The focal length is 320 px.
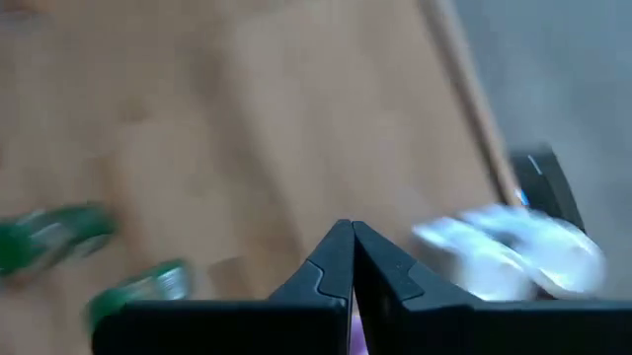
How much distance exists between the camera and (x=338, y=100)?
0.311m

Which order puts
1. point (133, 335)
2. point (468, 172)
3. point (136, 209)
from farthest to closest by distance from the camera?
point (136, 209) > point (468, 172) > point (133, 335)

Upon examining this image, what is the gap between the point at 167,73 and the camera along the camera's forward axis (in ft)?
1.175

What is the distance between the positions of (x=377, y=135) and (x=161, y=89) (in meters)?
0.247

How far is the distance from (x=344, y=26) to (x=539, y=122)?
1130mm

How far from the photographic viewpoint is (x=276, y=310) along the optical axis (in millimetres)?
34

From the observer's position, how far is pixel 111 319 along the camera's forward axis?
35 mm

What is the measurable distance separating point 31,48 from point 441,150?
0.465 m

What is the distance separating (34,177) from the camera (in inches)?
14.09

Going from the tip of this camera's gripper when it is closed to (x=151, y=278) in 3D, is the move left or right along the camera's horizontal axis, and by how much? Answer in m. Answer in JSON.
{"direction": "left", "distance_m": 0.167}

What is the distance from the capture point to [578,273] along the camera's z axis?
0.204 meters

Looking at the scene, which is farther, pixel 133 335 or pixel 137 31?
pixel 137 31

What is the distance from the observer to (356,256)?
85mm

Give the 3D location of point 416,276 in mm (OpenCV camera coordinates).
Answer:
(20, 20, 66)

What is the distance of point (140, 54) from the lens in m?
0.358

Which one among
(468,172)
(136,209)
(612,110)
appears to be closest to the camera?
(468,172)

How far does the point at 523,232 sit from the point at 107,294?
1.039 ft

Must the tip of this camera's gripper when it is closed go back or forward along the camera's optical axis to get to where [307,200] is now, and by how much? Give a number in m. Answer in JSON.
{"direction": "forward", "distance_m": 0.202}

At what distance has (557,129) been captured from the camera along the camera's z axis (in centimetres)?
114.2

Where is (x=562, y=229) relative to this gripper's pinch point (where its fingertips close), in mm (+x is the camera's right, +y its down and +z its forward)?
(144, 14, 94)

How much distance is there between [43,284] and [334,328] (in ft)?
1.521

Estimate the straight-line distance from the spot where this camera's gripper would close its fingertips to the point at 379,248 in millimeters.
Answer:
27

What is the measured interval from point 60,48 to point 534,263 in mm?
503

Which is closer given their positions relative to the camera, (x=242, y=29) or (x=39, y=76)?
(x=242, y=29)

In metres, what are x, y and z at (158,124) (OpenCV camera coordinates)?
(-0.185, -0.061, 0.358)

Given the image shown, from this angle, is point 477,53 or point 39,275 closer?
point 39,275

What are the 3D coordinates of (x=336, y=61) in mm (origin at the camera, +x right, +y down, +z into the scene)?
(14, -115, 311)
